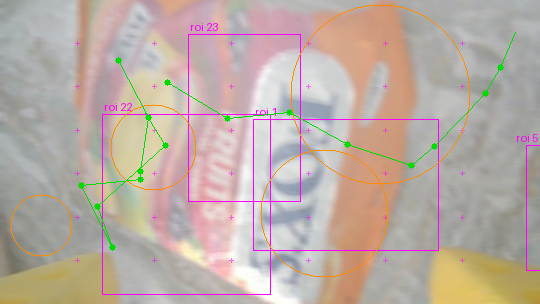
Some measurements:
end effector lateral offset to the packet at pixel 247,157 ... 0.3 in left.
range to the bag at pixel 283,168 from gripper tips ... 2.1 in.
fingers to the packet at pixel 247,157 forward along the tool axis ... 2.3 in.
